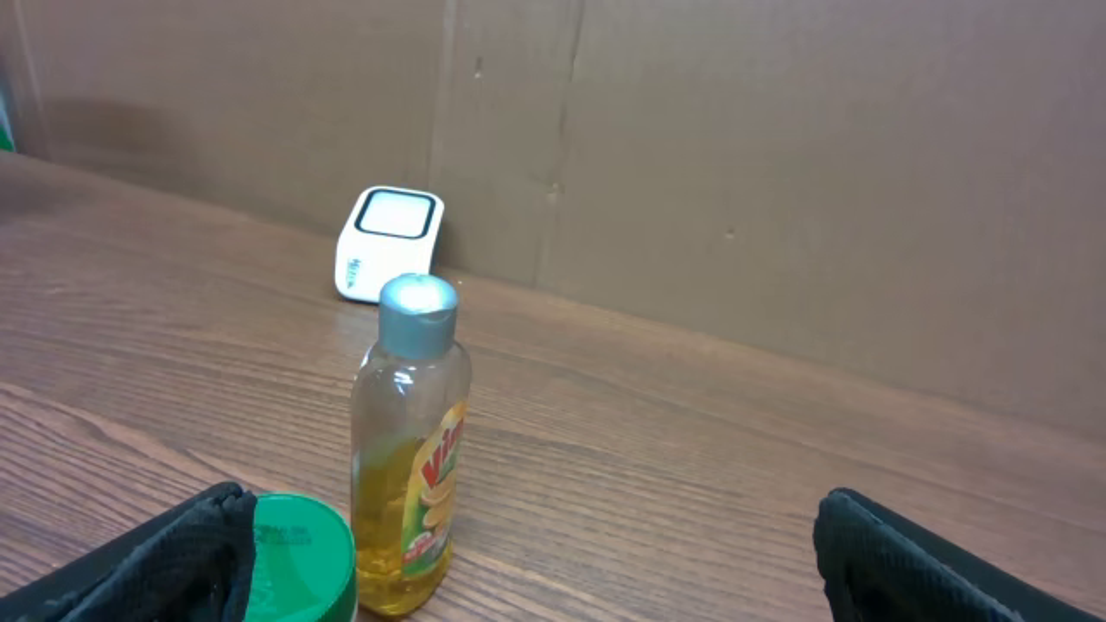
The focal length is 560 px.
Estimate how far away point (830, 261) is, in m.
0.56
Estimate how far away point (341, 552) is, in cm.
20.1
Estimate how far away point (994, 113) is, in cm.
48.5
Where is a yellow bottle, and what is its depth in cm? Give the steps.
Position in the image: (417, 372)
Edges: (353, 439), (458, 450)
Size in pixels = √((458 − 353)² + (450 − 439)²) = 106 px
Real size ≈ 4.4 cm
Depth = focal length × real size / size in pixels = 560 × 4.4 / 106 = 23.2 cm
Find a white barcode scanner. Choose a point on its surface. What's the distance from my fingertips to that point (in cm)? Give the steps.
Where the fingertips would meet: pixel (546, 514), depth ≈ 9.5 cm
White barcode scanner: pixel (389, 234), depth ≈ 55.2 cm
Ahead = object depth − fingertip depth = 55.2 − 9.5 = 45.7 cm
Right of the fingertips ≈ -15.5 cm
Down from the fingertips ≈ -10.8 cm
Straight-line distance = √(ahead² + right² + down²) = √(45.7² + (-15.5)² + (-10.8)²) = 49.5 cm
